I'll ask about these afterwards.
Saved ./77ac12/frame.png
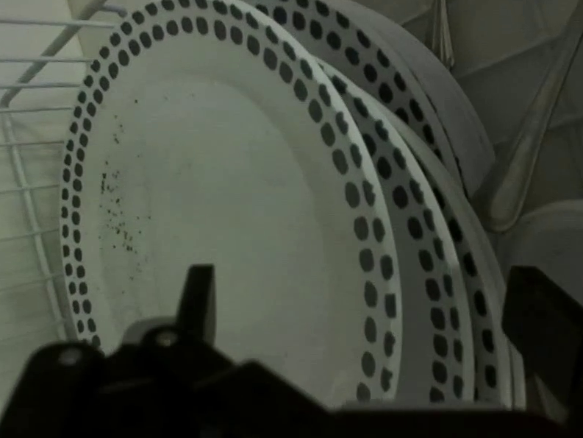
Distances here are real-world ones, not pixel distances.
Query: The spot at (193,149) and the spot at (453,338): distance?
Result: 14.4 centimetres
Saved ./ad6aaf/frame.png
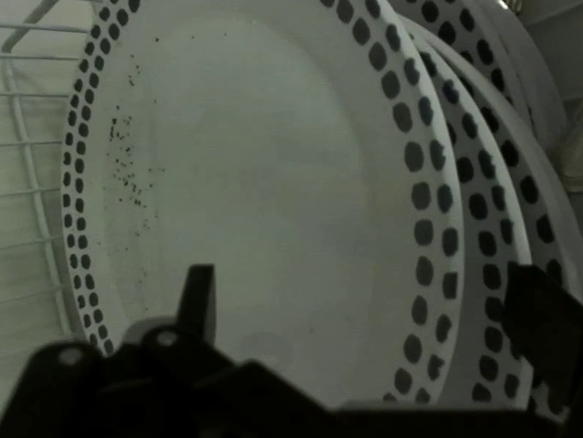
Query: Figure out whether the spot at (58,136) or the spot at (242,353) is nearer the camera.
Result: The spot at (242,353)
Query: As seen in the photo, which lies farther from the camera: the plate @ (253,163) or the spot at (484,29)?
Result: The plate @ (253,163)
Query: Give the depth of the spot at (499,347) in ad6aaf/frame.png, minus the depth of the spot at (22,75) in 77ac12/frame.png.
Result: -18.4 centimetres
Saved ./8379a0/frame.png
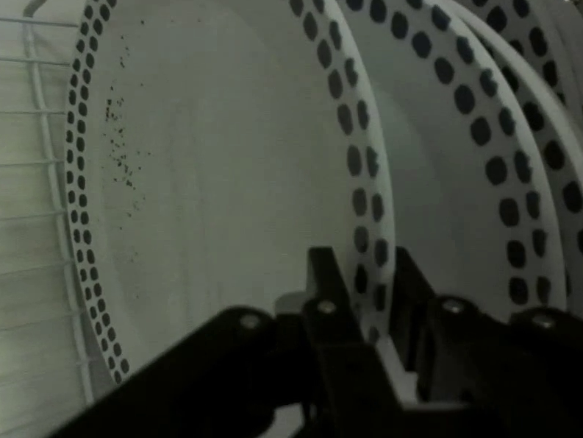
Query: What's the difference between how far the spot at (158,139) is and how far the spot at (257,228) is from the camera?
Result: 3.5 centimetres
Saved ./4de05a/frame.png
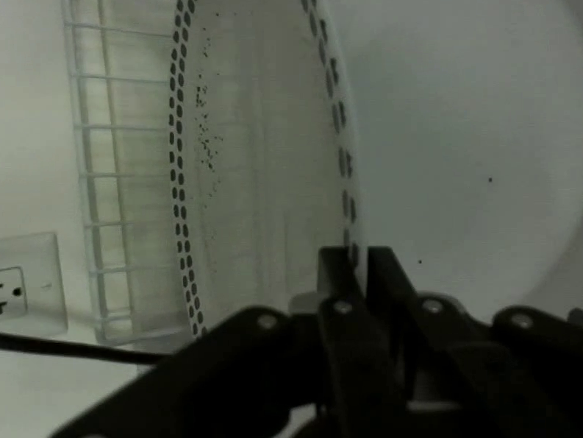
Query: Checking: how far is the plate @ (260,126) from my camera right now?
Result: 24.4 centimetres
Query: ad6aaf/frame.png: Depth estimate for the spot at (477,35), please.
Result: 19.1 centimetres
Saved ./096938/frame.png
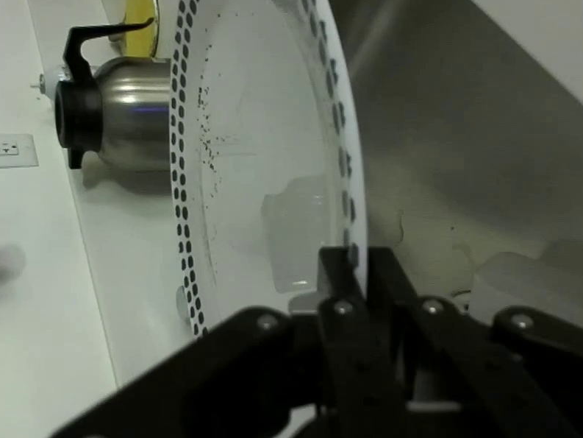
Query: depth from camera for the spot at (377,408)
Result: 8.7 centimetres
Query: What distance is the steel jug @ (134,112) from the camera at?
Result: 69.8 centimetres
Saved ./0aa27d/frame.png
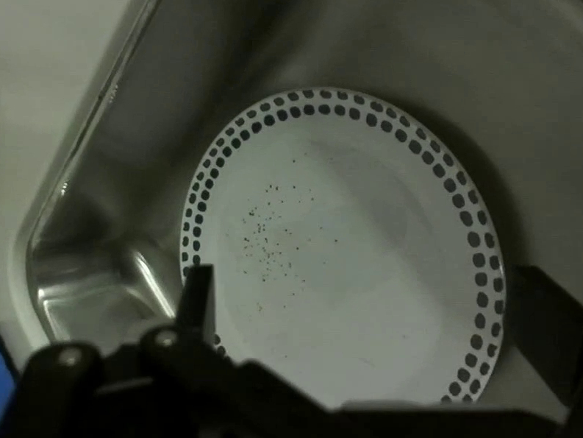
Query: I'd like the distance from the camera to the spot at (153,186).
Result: 45.9 centimetres
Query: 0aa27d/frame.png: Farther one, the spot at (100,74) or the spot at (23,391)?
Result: The spot at (100,74)
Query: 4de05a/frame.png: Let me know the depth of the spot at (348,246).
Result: 16.1 centimetres
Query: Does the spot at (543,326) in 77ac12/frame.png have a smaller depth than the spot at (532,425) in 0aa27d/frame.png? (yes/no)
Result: No
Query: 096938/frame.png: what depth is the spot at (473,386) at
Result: 9.4 centimetres
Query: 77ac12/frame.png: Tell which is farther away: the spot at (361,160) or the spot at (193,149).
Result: The spot at (193,149)
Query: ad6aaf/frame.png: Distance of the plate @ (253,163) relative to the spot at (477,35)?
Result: 9.6 centimetres
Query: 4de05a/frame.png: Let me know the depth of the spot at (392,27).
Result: 26.2 centimetres
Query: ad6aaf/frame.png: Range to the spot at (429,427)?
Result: 9.3 centimetres
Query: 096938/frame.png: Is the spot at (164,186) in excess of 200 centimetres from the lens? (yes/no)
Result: No
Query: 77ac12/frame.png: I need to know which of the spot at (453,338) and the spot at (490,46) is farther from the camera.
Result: The spot at (490,46)
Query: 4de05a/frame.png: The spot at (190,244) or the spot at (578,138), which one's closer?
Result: The spot at (578,138)
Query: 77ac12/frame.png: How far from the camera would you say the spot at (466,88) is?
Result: 25.3 centimetres
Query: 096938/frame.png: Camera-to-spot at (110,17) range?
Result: 110.5 centimetres
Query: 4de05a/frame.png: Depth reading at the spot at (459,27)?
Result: 24.0 centimetres
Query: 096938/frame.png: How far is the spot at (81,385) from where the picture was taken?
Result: 61.1 centimetres
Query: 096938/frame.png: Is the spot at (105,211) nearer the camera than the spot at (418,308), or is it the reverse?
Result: The spot at (418,308)
